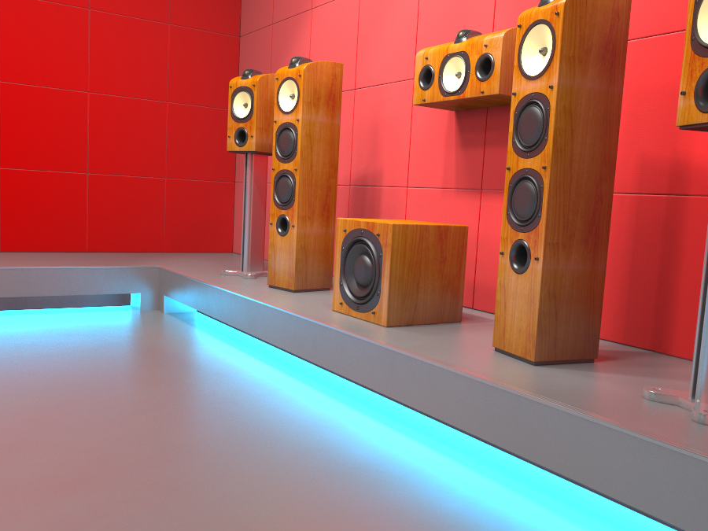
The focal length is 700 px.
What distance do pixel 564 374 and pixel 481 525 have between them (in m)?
0.53

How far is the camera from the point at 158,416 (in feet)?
6.91

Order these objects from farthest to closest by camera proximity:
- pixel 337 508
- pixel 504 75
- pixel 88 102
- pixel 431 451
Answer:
pixel 88 102, pixel 504 75, pixel 431 451, pixel 337 508

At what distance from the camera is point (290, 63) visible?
3.12 metres

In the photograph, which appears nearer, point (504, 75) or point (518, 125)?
point (518, 125)

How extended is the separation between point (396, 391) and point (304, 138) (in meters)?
1.42

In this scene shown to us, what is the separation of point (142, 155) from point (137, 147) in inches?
2.4

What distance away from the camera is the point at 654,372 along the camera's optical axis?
1.94 meters

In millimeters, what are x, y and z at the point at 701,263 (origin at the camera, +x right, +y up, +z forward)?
(1046, 5, 2100)

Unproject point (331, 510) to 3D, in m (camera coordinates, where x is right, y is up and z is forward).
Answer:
(-0.05, -0.54, 1.54)

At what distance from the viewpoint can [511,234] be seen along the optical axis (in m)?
2.04

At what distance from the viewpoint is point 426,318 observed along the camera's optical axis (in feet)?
8.21

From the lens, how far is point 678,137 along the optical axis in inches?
85.0

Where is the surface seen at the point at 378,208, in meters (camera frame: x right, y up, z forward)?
(0.12, 0.28, 3.49)

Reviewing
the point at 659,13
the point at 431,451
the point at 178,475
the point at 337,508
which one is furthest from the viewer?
the point at 659,13

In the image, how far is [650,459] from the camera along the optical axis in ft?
4.49

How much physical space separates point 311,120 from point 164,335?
1.21 metres

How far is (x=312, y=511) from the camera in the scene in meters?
1.52

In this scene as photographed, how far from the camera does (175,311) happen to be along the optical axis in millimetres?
3882

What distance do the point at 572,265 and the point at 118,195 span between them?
11.1ft

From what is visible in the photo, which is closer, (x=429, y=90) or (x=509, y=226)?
(x=509, y=226)

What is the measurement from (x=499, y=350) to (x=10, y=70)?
3466 mm

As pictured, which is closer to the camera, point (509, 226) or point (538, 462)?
point (538, 462)
